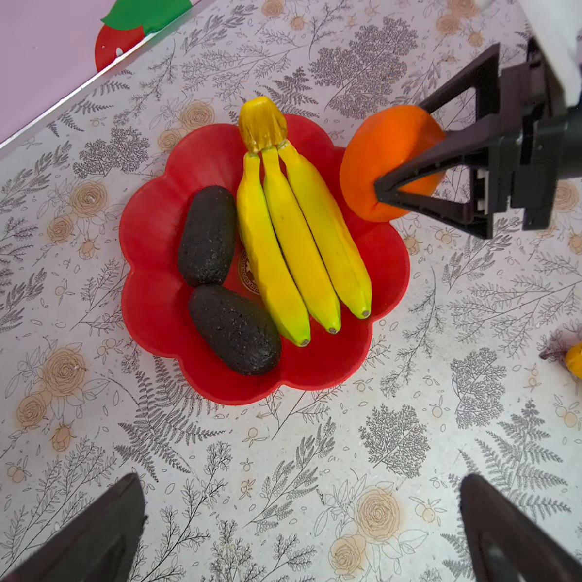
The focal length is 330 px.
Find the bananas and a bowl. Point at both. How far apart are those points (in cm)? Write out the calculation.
Bananas: pixel (296, 241), depth ~ 29.1 cm
Bowl: pixel (155, 282), depth ~ 29.5 cm
Gap across the image ~ 13.2 cm
Depth gap = 29.5 - 29.1 = 0.4 cm
Straight-line distance = sqrt(gap across the image**2 + depth gap**2) = sqrt(13.2**2 + 0.4**2) = 13.2 cm
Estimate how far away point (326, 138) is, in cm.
30.7
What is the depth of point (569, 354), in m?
0.292
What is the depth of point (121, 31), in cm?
38.7
